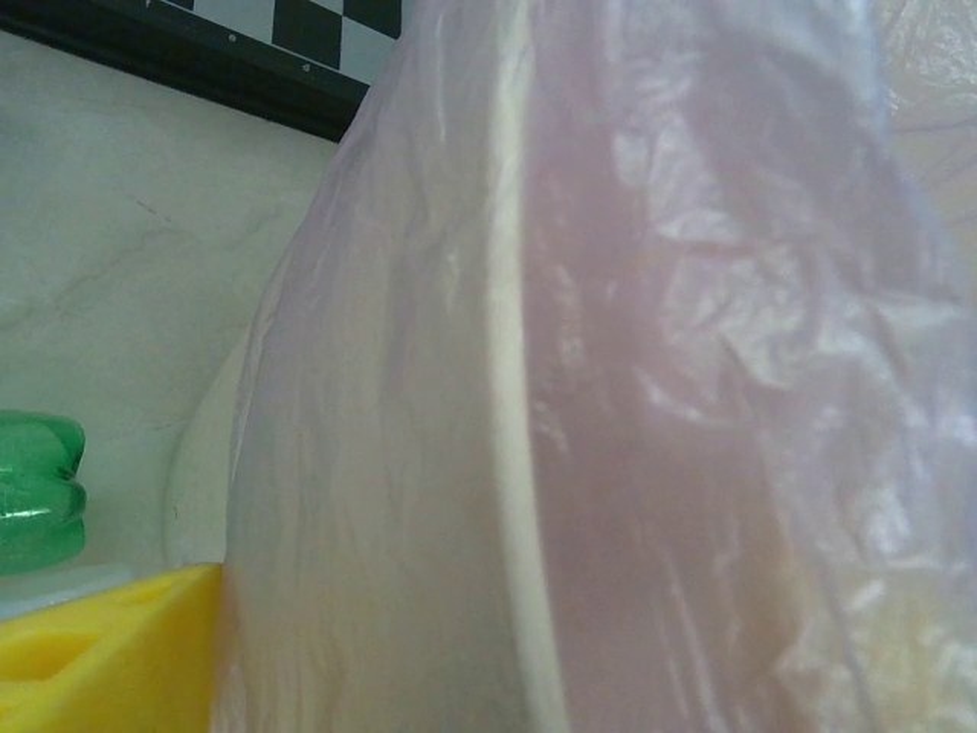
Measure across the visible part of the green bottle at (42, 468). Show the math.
True size ≈ 5.9 cm
Opposite edges: (42, 414), (42, 568)
Apparent size = 568 − 414 = 154 px
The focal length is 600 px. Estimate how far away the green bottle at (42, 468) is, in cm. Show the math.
Depth = focal length × true size ÷ apparent size = 600 × 5.9 ÷ 154 = 23.0 cm
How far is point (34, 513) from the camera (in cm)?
21.7
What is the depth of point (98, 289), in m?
0.288
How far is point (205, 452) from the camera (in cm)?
29.9
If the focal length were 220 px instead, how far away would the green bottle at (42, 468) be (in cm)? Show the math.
Depth = focal length × true size ÷ apparent size = 220 × 5.9 ÷ 154 = 8.4 cm
